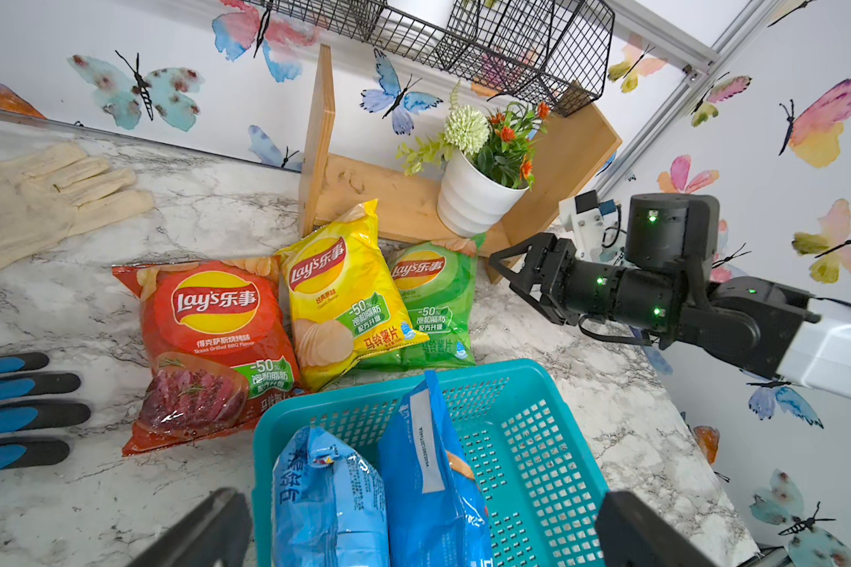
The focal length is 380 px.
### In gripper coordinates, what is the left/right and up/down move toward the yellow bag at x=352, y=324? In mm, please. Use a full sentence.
It's 77 mm left and 126 mm down in the gripper's frame.

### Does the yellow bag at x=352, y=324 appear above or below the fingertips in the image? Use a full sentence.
The yellow bag at x=352, y=324 appears above the fingertips in the image.

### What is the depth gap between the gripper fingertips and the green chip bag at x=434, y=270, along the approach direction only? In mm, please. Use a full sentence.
The fingertips would draw even with the green chip bag at x=434, y=270 after a forward move of 393 mm.

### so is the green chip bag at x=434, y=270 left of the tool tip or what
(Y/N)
N.

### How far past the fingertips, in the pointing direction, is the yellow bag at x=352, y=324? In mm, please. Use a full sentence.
The along-axis distance from the fingertips to the yellow bag at x=352, y=324 works out to 293 mm.

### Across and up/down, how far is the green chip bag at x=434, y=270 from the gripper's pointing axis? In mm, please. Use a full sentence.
It's 16 mm right and 109 mm down in the gripper's frame.

